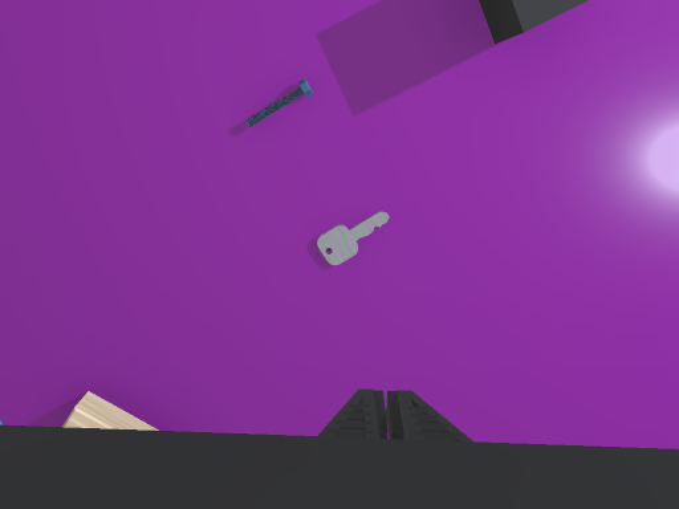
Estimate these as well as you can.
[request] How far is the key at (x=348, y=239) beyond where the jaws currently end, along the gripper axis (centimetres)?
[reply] About 18.5 cm along the axis.
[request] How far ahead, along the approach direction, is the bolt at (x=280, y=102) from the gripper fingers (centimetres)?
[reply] 18.1 cm along the approach axis.
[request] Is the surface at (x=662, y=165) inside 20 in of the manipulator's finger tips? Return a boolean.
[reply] True
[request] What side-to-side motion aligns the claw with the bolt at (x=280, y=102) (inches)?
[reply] Just about 1.8 in left.
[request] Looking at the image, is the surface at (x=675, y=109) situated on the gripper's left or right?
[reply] Pretty sure it's right.
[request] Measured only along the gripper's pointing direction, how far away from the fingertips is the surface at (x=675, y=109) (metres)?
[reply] 0.194 m more.
